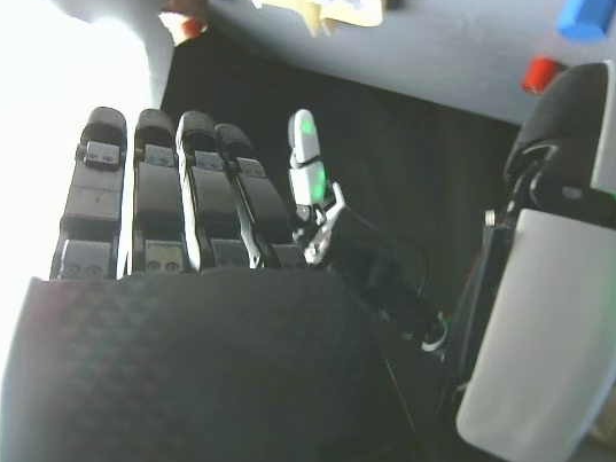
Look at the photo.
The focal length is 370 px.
Seen from the camera, pixel (371,112) lies at a depth of 30 inches.
Measured point to point, pixel (445,130) and pixel (312,101) are 11 inches apart.
The camera sees pixel (496,132) at a depth of 31 inches.
Pixel (312,101) has a depth from the camera of 30 inches.
